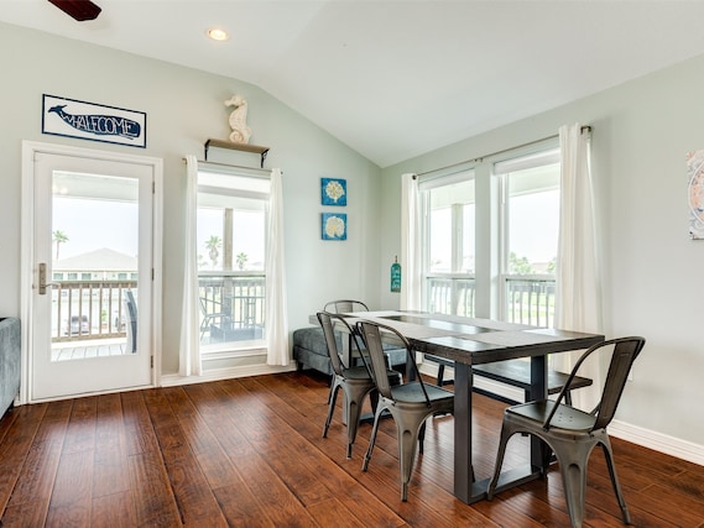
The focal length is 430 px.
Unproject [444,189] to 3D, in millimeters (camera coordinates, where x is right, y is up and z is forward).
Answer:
(975, 779, 4448)

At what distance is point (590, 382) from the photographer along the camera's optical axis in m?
2.37

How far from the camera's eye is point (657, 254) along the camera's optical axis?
2.65 meters

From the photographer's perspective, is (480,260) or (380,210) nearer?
(480,260)

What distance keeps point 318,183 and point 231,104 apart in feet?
3.96

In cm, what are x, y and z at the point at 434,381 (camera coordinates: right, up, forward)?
(81, -115, 416)

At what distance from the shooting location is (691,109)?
2.51 meters

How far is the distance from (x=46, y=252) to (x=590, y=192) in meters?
4.25

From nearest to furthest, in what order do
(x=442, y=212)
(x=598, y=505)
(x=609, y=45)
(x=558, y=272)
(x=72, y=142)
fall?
(x=598, y=505) → (x=609, y=45) → (x=558, y=272) → (x=72, y=142) → (x=442, y=212)

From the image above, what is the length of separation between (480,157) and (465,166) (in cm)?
19

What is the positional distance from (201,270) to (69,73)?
1.99 meters

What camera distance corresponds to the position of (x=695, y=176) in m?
2.48

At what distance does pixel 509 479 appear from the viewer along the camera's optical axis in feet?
7.15

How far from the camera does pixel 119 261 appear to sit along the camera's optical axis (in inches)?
149

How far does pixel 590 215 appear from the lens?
293 cm

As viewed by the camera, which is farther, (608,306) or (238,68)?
(238,68)

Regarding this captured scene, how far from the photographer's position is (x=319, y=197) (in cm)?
483

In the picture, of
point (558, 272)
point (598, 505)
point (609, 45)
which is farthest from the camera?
point (558, 272)

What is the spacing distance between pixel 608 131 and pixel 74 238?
4232mm

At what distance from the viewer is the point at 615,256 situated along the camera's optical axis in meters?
2.86

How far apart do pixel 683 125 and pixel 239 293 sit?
3.85 meters

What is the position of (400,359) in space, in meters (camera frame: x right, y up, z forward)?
(0.47, -0.93, 4.17)

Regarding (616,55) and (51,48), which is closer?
(616,55)
